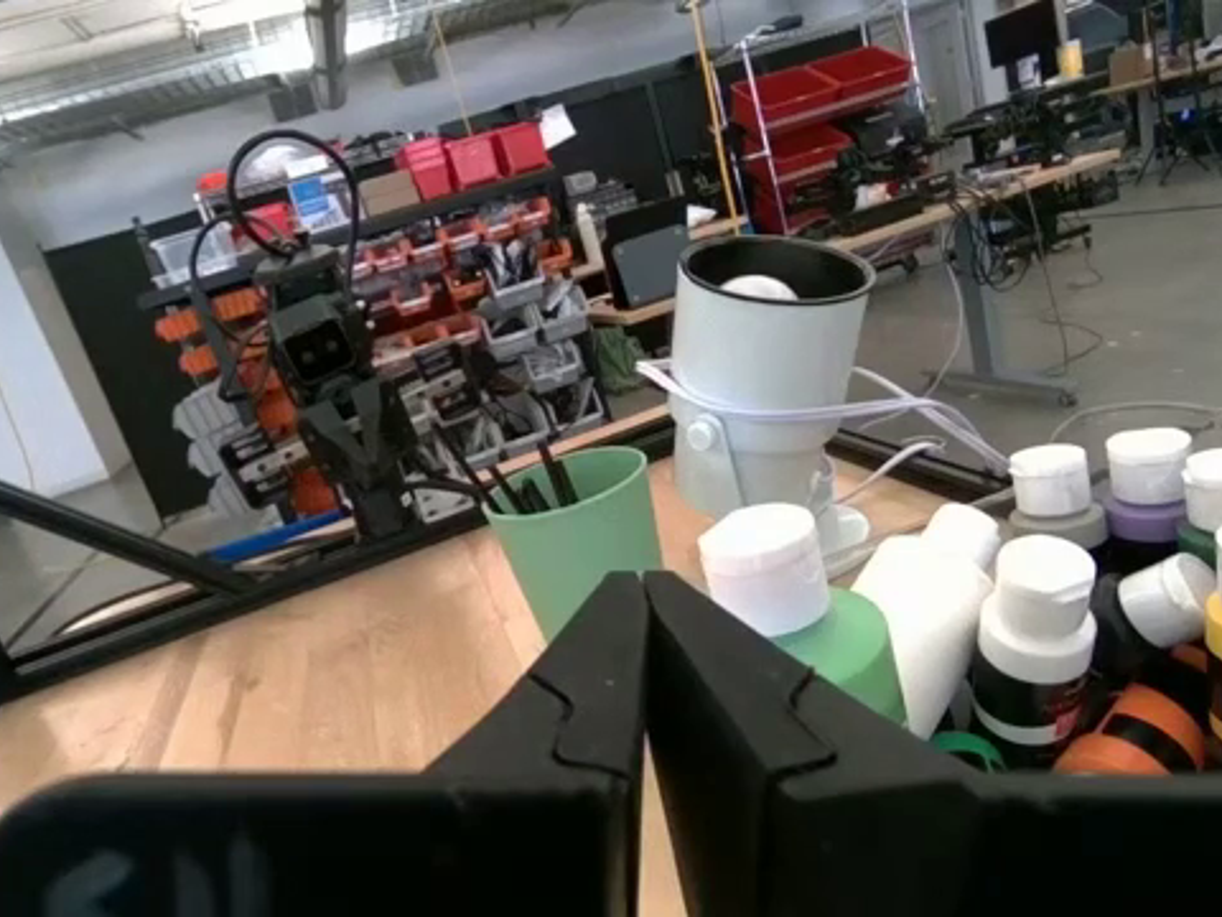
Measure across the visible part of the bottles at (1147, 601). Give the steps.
Actual size ≈ 2.9 cm
Edges: (1138, 571), (1163, 651)
Apparent size = √((1163 − 1138)² + (651 − 571)²) = 84 px
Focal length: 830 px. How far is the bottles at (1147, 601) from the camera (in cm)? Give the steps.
Distance from the camera = focal length × actual size / apparent size = 830 × 2.9 / 84 = 28.7 cm
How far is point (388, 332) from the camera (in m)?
2.212
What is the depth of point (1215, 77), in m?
5.177
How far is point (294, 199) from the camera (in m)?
2.228
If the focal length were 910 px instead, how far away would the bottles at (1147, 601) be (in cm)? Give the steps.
Distance from the camera = focal length × actual size / apparent size = 910 × 2.9 / 84 = 31.4 cm
